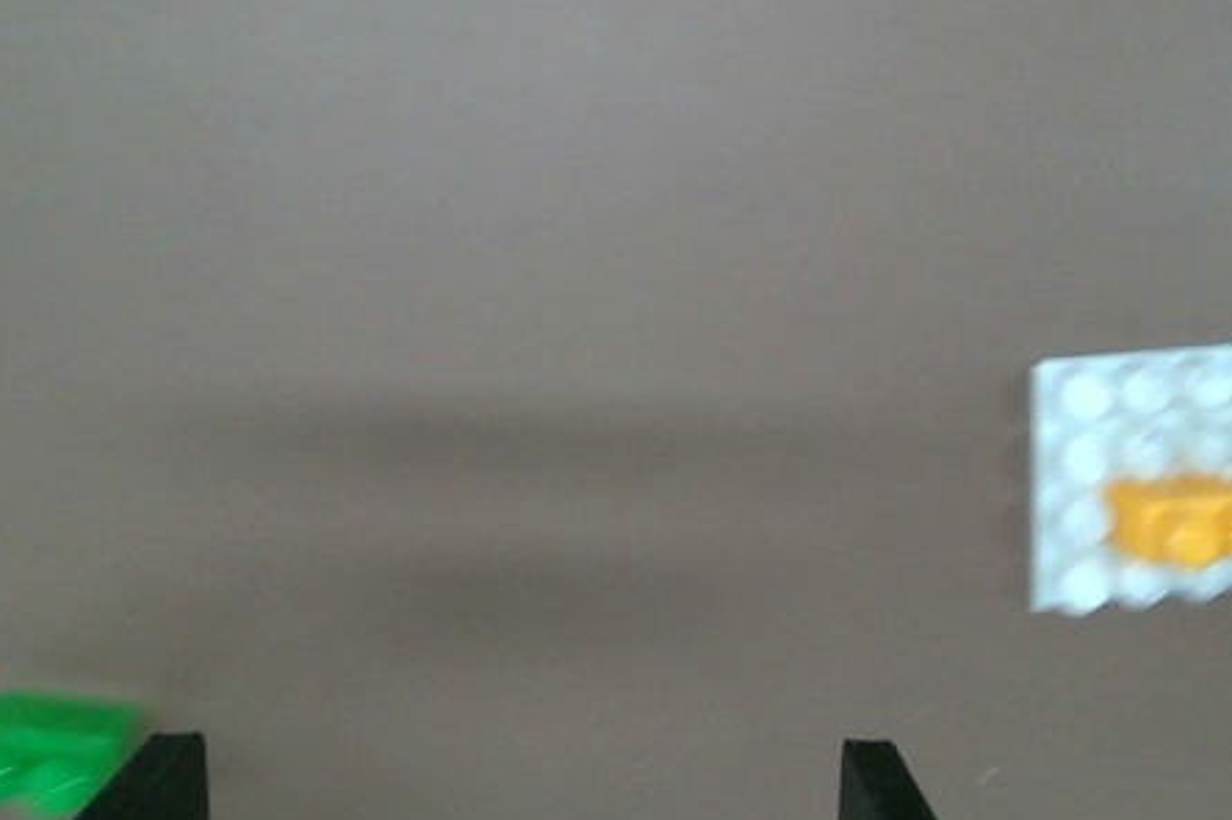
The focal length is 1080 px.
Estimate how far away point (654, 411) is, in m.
0.51
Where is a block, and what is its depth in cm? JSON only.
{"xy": [1197, 522], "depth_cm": 51.2}
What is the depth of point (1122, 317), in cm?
53.0
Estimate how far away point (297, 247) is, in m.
0.49
